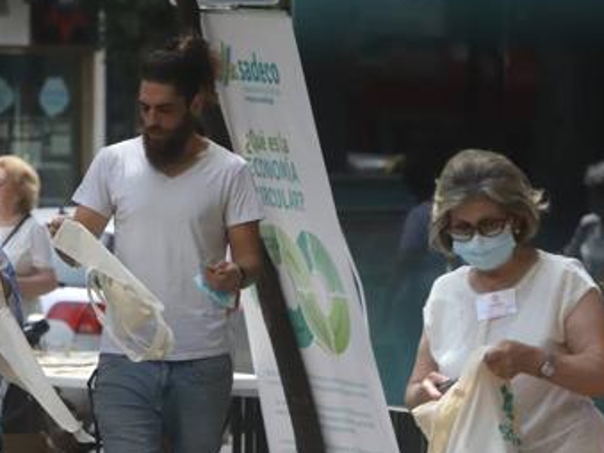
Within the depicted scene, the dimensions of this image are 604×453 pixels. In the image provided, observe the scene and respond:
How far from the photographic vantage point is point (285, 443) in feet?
62.0

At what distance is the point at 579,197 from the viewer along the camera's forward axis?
2043cm

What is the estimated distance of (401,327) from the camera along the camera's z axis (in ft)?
70.1

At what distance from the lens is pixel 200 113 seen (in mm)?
16968

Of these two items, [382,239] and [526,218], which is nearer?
[526,218]

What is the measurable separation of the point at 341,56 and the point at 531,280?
347 inches

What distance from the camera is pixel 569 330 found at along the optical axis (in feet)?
40.8

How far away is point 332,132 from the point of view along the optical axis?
2151 centimetres

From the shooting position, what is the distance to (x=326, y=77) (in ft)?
70.4

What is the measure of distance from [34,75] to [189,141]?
4796cm

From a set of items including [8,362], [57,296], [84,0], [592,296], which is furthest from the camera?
[84,0]

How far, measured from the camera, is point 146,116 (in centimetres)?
1615

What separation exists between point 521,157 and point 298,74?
117 inches

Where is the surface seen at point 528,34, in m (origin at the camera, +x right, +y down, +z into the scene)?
(0.91, -0.77, 20.49)

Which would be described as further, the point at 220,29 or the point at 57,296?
the point at 57,296

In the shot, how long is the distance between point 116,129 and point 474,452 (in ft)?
179

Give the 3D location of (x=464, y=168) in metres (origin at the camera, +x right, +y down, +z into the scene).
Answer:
(0.40, -0.14, 12.65)

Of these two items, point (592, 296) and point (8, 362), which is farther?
point (8, 362)

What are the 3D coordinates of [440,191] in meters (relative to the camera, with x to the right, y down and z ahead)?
(0.35, -0.09, 12.74)

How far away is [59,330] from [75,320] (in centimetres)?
39

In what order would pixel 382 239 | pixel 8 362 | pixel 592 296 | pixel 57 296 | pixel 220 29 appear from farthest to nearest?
pixel 57 296
pixel 382 239
pixel 220 29
pixel 8 362
pixel 592 296

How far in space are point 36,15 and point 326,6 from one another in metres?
42.3

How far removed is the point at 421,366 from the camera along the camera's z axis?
42.4 feet
